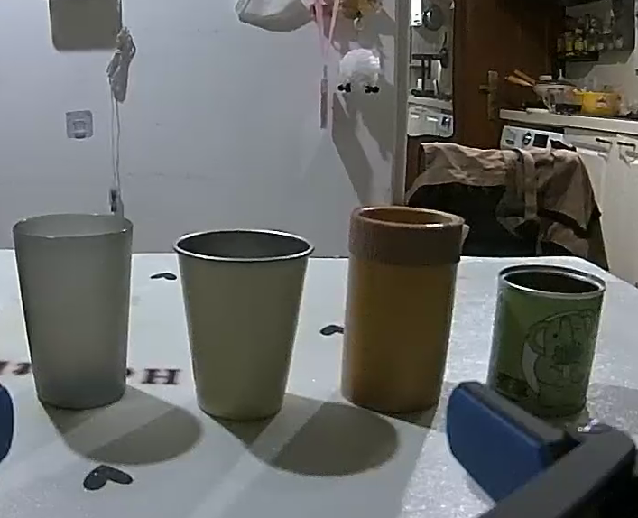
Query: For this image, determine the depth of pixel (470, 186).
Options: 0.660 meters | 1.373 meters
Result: 1.373 meters
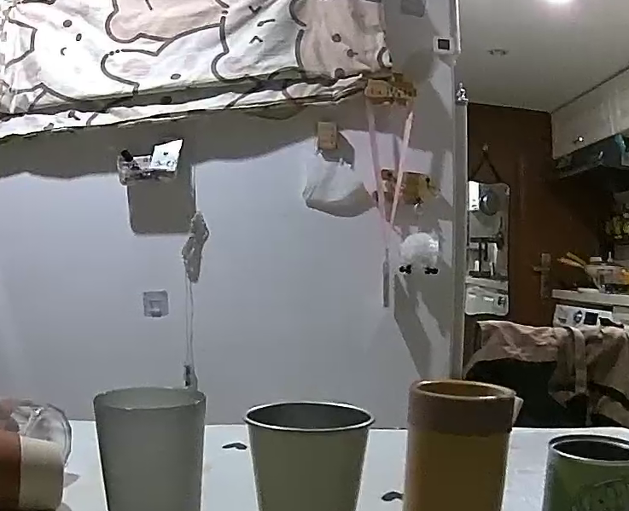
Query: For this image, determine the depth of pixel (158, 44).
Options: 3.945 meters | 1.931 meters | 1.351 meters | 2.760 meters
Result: 1.351 meters
